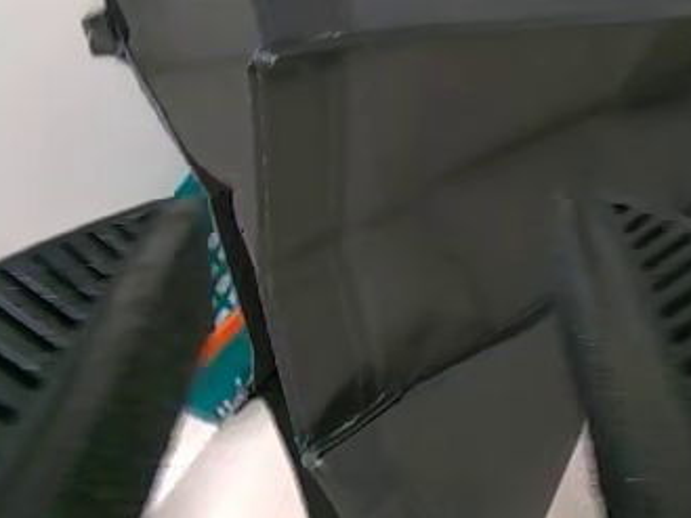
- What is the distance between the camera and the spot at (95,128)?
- 0.916 metres
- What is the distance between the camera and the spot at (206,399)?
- 0.721 metres
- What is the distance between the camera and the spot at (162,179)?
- 0.966 metres
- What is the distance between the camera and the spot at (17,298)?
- 0.097 metres
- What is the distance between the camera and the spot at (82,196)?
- 0.940 metres
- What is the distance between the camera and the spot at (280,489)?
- 0.627 metres
